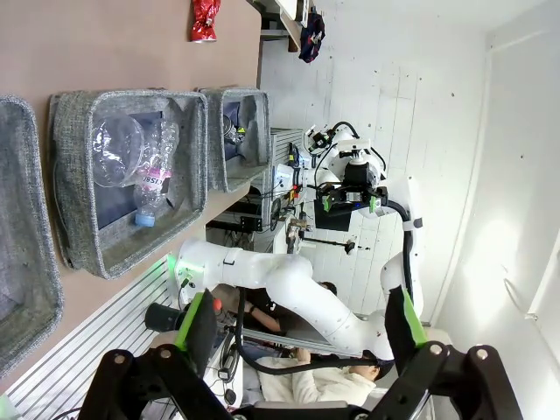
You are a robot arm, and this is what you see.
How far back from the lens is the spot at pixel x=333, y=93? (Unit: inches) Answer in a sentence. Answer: Seen from the camera, the spot at pixel x=333, y=93 lies at a depth of 130.5 inches.
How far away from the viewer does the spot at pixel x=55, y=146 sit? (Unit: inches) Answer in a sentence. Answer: The spot at pixel x=55, y=146 lies at roughly 11.0 inches from the camera.
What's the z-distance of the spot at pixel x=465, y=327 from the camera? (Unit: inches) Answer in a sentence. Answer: The estimated depth of the spot at pixel x=465, y=327 from the camera is 112.3 inches.
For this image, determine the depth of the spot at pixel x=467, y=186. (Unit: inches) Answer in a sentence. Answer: The photo places the spot at pixel x=467, y=186 at a depth of 126.1 inches.
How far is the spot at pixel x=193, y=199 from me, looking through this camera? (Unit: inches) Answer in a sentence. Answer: The distance from the camera to the spot at pixel x=193, y=199 is 22.6 inches.
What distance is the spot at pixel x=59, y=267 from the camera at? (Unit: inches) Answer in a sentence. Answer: From the viewpoint of this photo, the spot at pixel x=59, y=267 is 13.2 inches away.
